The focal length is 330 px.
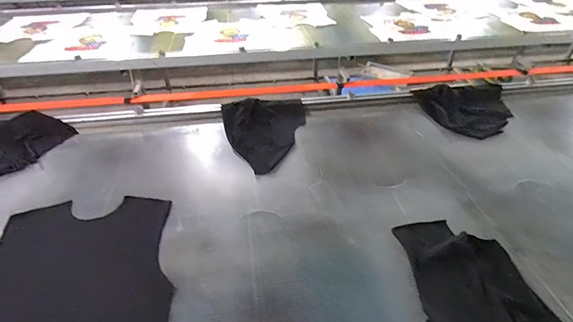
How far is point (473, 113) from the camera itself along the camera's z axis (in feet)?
5.112

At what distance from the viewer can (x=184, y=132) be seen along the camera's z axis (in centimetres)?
141.7

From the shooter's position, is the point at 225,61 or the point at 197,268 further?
the point at 225,61

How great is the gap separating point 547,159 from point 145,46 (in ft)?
7.584

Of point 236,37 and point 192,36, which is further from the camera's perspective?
point 236,37

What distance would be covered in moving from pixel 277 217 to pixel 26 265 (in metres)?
0.712

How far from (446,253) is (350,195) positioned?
13.19 inches

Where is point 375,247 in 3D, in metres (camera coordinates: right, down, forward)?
(0.254, 0.249, 0.956)

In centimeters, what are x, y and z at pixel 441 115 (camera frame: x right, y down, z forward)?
(71.6, -21.2, 154.0)

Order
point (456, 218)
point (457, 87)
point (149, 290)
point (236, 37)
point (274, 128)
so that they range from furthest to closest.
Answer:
point (236, 37) > point (457, 87) > point (274, 128) > point (456, 218) > point (149, 290)

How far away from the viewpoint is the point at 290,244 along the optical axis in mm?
982

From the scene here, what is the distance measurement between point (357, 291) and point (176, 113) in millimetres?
1046

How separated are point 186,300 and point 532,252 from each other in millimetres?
978

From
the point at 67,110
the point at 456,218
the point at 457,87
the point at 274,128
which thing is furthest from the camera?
the point at 67,110

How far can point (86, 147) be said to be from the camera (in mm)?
1298

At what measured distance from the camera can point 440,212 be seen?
1.057 m

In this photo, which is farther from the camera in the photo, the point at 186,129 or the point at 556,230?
the point at 186,129

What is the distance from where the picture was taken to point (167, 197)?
1.103 metres

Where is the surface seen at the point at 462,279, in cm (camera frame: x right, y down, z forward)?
(46.4, 31.3, 87.7)

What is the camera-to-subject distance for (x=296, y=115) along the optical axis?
1.534 m

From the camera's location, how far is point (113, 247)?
0.977m

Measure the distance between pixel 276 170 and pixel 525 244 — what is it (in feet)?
2.673

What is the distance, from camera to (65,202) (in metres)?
1.064
